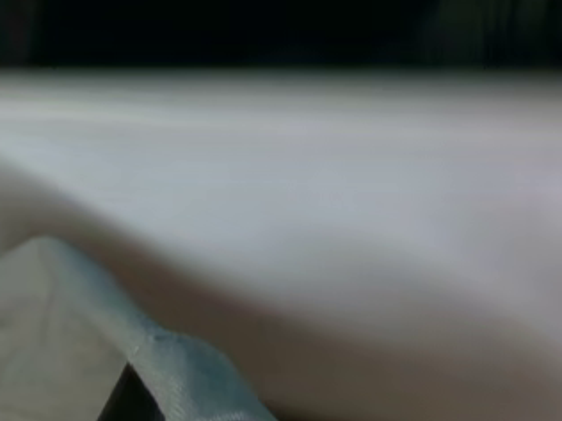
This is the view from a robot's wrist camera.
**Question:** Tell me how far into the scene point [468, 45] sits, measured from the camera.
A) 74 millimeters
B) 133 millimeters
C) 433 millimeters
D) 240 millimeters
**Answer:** C)

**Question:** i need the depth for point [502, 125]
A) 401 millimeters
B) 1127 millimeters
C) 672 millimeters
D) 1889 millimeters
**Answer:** A)

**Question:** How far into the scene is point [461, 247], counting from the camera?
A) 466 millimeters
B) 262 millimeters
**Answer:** A)

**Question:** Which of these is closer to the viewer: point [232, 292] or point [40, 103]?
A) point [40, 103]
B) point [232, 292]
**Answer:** A)

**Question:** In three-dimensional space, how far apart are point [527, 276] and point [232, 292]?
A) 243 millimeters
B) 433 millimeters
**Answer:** A)

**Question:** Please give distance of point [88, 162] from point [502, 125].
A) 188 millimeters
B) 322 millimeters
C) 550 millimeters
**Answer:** B)

